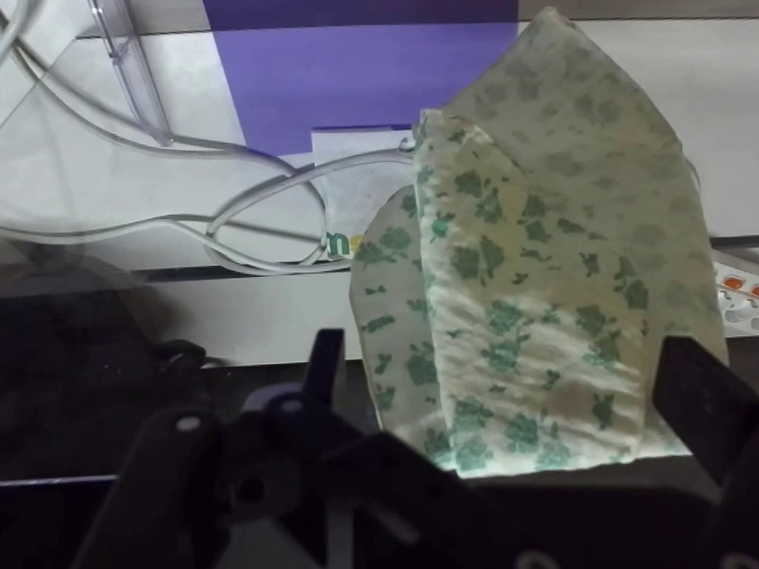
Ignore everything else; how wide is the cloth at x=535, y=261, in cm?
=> 16.5 cm
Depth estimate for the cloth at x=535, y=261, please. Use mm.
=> 242 mm
